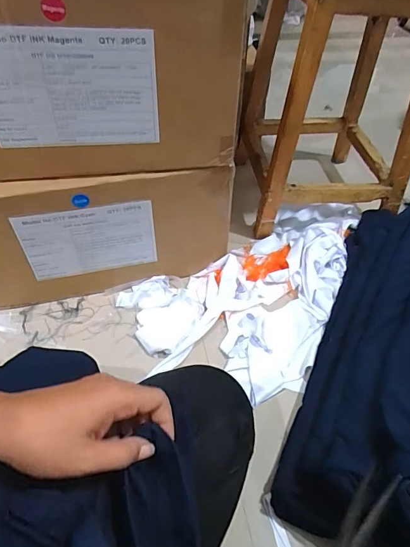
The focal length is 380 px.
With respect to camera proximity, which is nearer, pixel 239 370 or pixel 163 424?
pixel 163 424

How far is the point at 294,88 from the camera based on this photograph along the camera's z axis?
606mm

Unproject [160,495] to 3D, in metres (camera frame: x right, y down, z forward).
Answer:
(-0.041, 0.208, 0.377)

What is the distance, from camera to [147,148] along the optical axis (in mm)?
541

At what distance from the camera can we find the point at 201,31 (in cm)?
42.8

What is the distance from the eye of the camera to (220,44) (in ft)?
1.45

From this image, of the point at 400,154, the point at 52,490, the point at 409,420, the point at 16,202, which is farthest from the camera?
the point at 400,154

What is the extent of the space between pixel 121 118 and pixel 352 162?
78.3 centimetres

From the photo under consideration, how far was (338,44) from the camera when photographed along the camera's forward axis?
1.69 m

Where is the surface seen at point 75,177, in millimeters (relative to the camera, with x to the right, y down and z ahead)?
(-190, -142, 562)

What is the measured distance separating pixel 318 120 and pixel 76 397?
2.897 feet

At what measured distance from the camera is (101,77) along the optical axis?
17.93 inches

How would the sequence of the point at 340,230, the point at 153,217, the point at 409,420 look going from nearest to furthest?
1. the point at 409,420
2. the point at 153,217
3. the point at 340,230

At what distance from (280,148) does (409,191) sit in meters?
0.50

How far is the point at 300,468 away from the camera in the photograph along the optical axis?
49.4 cm

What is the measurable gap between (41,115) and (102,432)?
0.38 metres

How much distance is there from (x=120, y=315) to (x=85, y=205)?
0.746 ft

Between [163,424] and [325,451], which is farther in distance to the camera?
[325,451]

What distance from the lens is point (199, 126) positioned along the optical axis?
525mm

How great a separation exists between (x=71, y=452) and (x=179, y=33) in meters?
0.44

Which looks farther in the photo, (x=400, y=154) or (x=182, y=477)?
(x=400, y=154)

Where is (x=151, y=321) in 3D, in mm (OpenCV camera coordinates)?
(-94, 83, 694)

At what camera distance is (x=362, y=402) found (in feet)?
1.71
